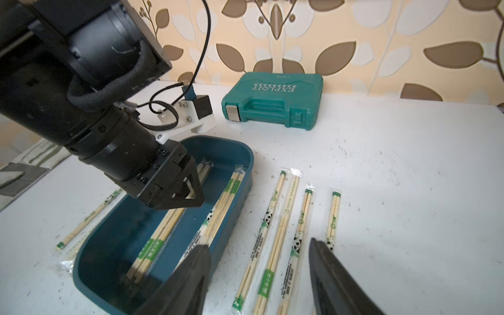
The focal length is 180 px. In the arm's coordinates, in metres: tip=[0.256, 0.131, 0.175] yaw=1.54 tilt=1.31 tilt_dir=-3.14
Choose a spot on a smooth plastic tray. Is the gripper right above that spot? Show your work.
Smooth plastic tray: pixel (111, 248)
Going straight down, the gripper lands at: (274, 314)
Gap right in the picture ≈ -0.225 m
Gap up in the picture ≈ 0.064 m
Picture right, in the arm's axes = (cos(yaw), sin(yaw)) = (cos(1.54), sin(1.54)) = (0.031, 1.000)
Picture up, in the arm's axes = (-sin(yaw), cos(yaw)) = (-1.000, 0.031)
Move = gap right × picture right + gap up × picture up = -0.225 × (0.031, 1.000) + 0.064 × (-1.000, 0.031) = (-0.071, -0.223) m
Target = tip + move = (0.256, 0.131) + (-0.071, -0.223) = (0.185, -0.092) m
Distance to move = √((-0.071)² + (-0.223)²) = 0.234 m
Lined up (within 0.02 m)? 0.234 ≥ 0.02, so no
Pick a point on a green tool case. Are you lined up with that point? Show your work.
Green tool case: pixel (268, 97)
Going straight down, the gripper lands at: (274, 314)
Gap right in the picture ≈ 0.016 m, after correcting for the viewing angle (in raw pixels, the point is left of the landing spot)
Gap up in the picture ≈ 0.384 m
Picture right, in the arm's axes = (cos(yaw), sin(yaw)) = (cos(1.54), sin(1.54)) = (0.031, 1.000)
Picture up, in the arm's axes = (-sin(yaw), cos(yaw)) = (-1.000, 0.031)
Move = gap right × picture right + gap up × picture up = 0.016 × (0.031, 1.000) + 0.384 × (-1.000, 0.031) = (-0.384, 0.028) m
Target = tip + move = (0.256, 0.131) + (-0.384, 0.028) = (-0.128, 0.159) m
Distance to move = √((-0.384)² + 0.028²) = 0.385 m
Lined up (within 0.02 m)? 0.385 ≥ 0.02, so no
